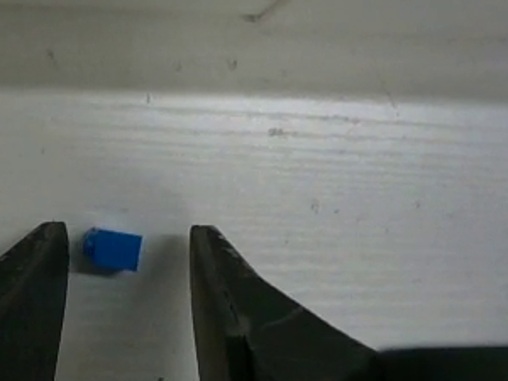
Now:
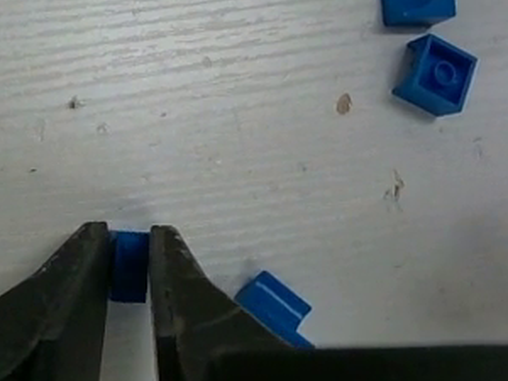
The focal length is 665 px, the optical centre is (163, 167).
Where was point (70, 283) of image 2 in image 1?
on the gripper
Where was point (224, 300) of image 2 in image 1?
on the gripper
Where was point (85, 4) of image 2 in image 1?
[241, 225]
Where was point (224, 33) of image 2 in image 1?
[370, 273]
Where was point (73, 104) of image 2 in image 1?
hidden
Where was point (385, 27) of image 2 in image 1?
out of view
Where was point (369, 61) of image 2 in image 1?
out of view
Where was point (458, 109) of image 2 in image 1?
out of view
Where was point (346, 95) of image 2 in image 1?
hidden
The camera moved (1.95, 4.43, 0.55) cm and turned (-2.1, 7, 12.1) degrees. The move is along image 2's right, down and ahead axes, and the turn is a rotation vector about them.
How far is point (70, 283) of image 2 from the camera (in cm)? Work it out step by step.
Match in image 1: it moves with the camera, so can't triangulate
Depth ≈ 10.5 cm
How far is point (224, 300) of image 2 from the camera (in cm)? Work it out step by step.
Match in image 1: it moves with the camera, so can't triangulate
Depth ≈ 9.8 cm
